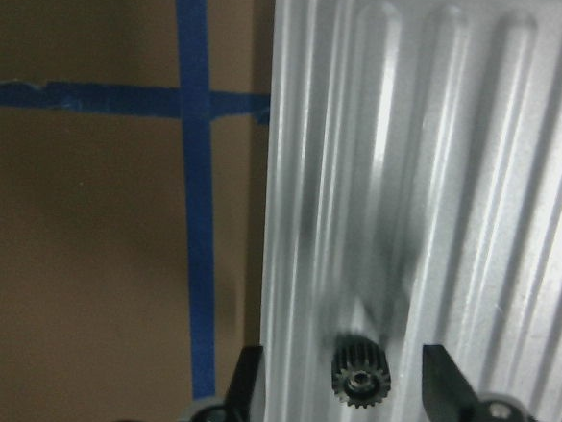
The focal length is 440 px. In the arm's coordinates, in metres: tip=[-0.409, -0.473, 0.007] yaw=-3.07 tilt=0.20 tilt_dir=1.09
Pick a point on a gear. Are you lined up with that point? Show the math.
Gear: at (359, 367)
Spot straight below the gripper: (343, 372)
Gap right in the picture ≈ 0.006 m
Gap up in the picture ≈ 0.004 m
Picture right, in the arm's axes = (cos(yaw), sin(yaw)) = (cos(-3.07), sin(-3.07)) = (-0.997, -0.072)
Picture up, in the arm's axes = (-sin(yaw), cos(yaw)) = (0.072, -0.997)
Move = gap right × picture right + gap up × picture up = 0.006 × (-0.997, -0.072) + 0.004 × (0.072, -0.997) = (-0.006, -0.004) m
Goal = tip + move = (-0.409, -0.473) + (-0.006, -0.004) = (-0.415, -0.477) m
Length of the move = √((-0.006)² + (-0.004)²) = 0.007 m
Lined up (within 0.02 m)? 0.007 < 0.02, so yes
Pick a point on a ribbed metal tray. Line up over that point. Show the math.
Ribbed metal tray: at (440, 198)
Spot straight below the gripper: (343, 372)
Gap right in the picture ≈ 0.032 m
Gap up in the picture ≈ 0.063 m
Picture right, in the arm's axes = (cos(yaw), sin(yaw)) = (cos(-3.07), sin(-3.07)) = (-0.997, -0.072)
Picture up, in the arm's axes = (-sin(yaw), cos(yaw)) = (0.072, -0.997)
Move = gap right × picture right + gap up × picture up = 0.032 × (-0.997, -0.072) + 0.063 × (0.072, -0.997) = (-0.027, -0.065) m
Goal = tip + move = (-0.409, -0.473) + (-0.027, -0.065) = (-0.436, -0.538) m
Length of the move = √((-0.027)² + (-0.065)²) = 0.070 m
Lined up before moving (within 0.02 m)? 0.070 ≥ 0.02, so no
